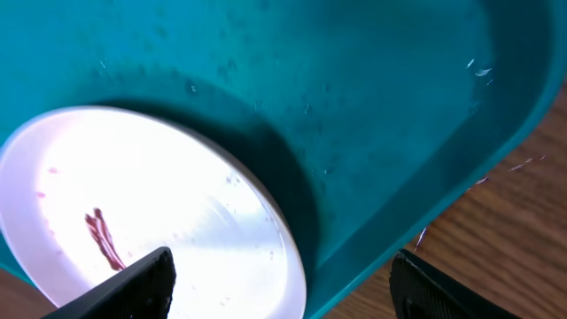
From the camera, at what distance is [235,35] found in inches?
4.85

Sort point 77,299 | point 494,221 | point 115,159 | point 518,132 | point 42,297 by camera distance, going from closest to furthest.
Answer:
1. point 77,299
2. point 518,132
3. point 494,221
4. point 115,159
5. point 42,297

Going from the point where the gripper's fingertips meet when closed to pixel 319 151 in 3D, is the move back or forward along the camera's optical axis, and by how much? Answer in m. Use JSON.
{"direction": "forward", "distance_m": 0.041}

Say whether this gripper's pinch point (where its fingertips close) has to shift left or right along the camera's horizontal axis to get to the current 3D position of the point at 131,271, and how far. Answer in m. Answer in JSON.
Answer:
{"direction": "left", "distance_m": 0.039}

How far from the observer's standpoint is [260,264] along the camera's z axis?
167 millimetres

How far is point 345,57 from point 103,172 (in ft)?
0.477

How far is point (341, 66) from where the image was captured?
119 millimetres

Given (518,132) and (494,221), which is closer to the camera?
(518,132)

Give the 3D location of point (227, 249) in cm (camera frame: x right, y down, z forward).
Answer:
(-3.1, 5.3, 16.8)

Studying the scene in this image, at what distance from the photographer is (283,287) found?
17.0cm

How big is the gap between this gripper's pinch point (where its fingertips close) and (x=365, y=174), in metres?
0.064

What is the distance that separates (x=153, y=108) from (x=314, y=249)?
114mm

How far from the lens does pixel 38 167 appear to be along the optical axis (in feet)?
0.554

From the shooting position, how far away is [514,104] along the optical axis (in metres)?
0.105

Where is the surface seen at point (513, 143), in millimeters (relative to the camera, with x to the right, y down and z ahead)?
(87, -6, 107)

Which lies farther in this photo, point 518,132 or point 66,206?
point 66,206

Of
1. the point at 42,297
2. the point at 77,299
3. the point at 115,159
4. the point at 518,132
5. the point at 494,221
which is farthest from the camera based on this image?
the point at 42,297

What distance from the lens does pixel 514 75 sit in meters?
0.104

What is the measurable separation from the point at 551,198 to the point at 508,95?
0.184ft

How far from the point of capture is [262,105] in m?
0.133

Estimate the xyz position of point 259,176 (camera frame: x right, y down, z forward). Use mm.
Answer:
(-11, 9, 148)

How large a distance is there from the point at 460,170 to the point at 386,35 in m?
0.062

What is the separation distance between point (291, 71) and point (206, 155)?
5.8cm

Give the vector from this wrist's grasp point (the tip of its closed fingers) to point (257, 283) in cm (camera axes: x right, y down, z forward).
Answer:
(-1.4, 4.1, 7.9)

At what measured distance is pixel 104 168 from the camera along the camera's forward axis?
163 mm

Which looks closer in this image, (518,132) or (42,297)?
(518,132)

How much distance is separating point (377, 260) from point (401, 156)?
0.050 m
